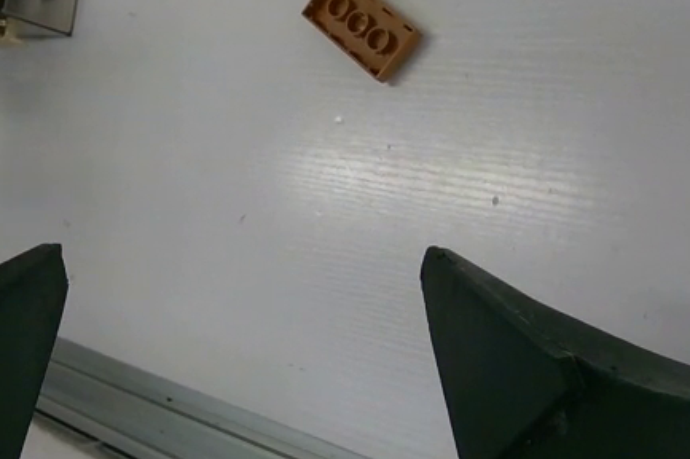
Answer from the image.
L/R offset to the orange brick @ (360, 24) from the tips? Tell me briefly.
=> Roughly 5.5 cm right.
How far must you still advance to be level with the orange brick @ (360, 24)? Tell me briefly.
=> Still 19.4 cm.
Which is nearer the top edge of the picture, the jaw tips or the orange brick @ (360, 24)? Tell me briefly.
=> The orange brick @ (360, 24) is nearer the top of the picture than the jaw tips.
